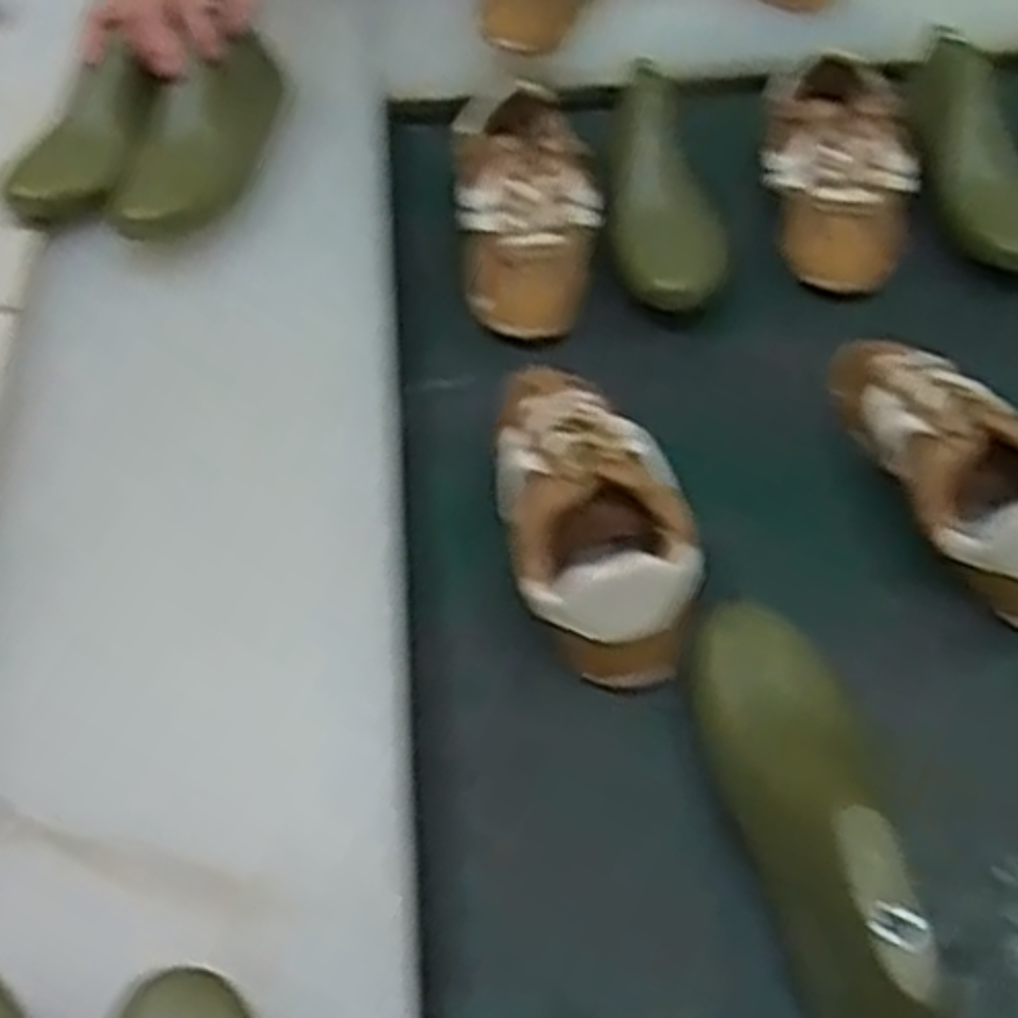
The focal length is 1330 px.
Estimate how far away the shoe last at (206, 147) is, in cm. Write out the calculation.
Edges: (251, 30), (158, 239)
Real size ≈ 16.3 cm
Size in pixels = √((251 - 158)² + (239 - 30)²) = 229 px
Depth = focal length · real size / size in pixels = 1330 · 16.3 / 229 = 94.7 cm
